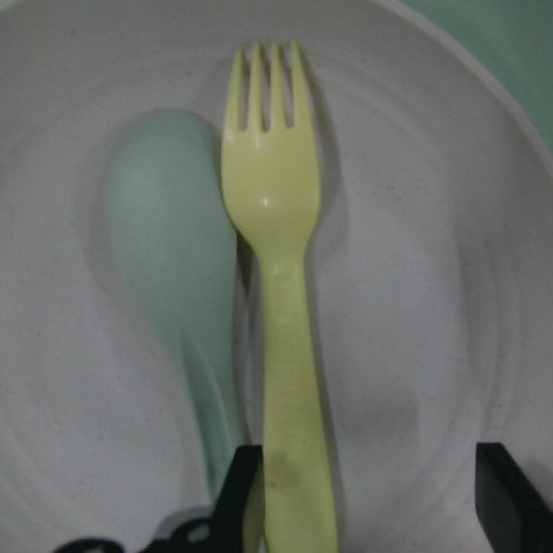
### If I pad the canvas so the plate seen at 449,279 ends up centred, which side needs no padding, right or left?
Left

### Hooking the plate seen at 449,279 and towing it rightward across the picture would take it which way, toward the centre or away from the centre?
Away from the centre

